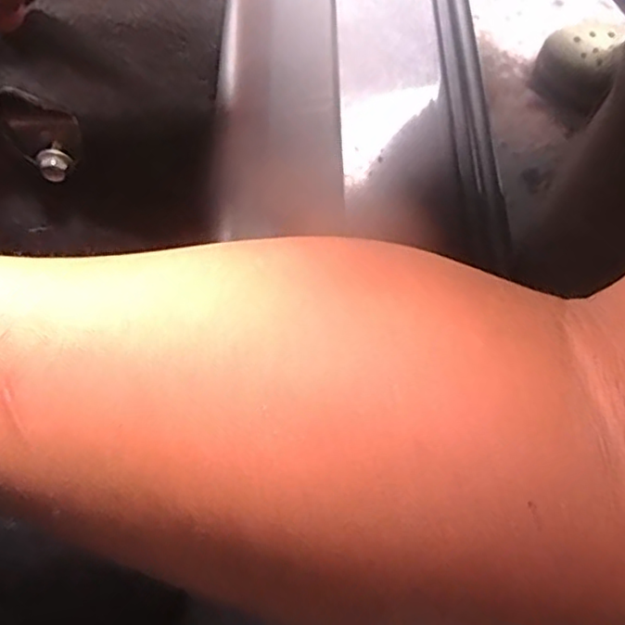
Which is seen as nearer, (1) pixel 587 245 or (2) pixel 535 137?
(1) pixel 587 245

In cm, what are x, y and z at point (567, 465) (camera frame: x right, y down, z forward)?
(4.8, 2.9, 11.8)

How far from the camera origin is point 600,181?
294 millimetres

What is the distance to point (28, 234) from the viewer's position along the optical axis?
1.052ft

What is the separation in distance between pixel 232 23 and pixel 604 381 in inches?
9.83

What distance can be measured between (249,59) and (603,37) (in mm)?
631

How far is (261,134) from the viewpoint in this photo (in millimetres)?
269

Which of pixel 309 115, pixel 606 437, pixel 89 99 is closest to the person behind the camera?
pixel 606 437

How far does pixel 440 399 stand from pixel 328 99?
18.9 cm

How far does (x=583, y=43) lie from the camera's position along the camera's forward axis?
75.1cm

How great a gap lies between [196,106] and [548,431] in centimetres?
24.7

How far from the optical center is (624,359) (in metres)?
0.130

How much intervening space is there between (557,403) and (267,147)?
18.1cm

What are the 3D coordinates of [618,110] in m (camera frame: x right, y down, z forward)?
(0.146, -0.096, 0.302)

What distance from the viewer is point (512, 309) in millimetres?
150

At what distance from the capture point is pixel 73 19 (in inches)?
12.48

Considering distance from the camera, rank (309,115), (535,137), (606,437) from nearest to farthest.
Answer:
1. (606,437)
2. (309,115)
3. (535,137)

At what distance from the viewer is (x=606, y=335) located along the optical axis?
13.8 cm

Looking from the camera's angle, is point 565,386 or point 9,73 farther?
point 9,73

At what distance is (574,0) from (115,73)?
74.4 cm

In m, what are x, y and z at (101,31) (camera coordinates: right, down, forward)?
(-0.106, -0.141, 0.313)

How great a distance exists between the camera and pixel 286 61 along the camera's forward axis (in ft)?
0.940
